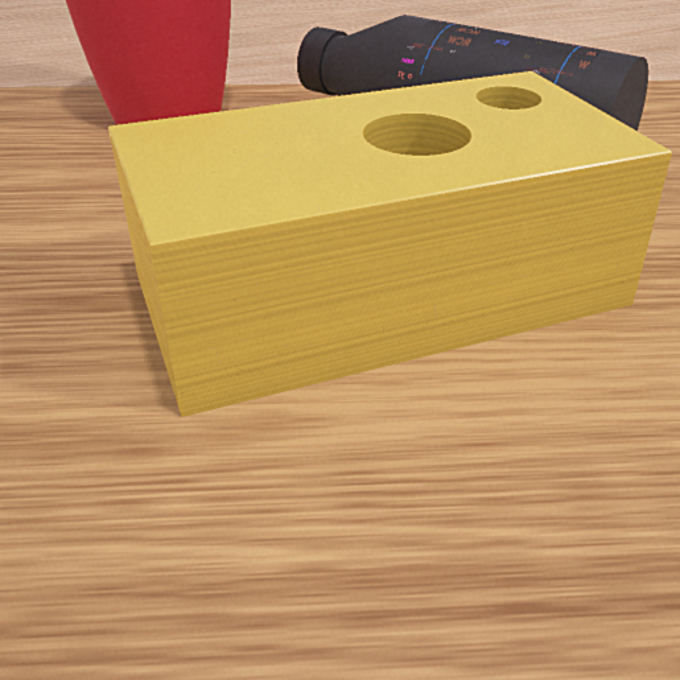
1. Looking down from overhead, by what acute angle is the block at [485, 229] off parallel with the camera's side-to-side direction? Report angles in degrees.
~20°
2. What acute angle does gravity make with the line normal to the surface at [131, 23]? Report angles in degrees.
~83°
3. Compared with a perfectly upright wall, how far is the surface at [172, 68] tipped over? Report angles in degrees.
~9°
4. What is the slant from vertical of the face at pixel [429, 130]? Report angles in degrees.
~0°
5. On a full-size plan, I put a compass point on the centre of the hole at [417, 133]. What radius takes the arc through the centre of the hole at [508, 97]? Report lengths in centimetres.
~4.6 cm
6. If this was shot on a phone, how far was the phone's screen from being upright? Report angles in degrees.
~37°
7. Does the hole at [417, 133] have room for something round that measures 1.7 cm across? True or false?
True
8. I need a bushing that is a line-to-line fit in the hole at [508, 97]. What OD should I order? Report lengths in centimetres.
~2.2 cm
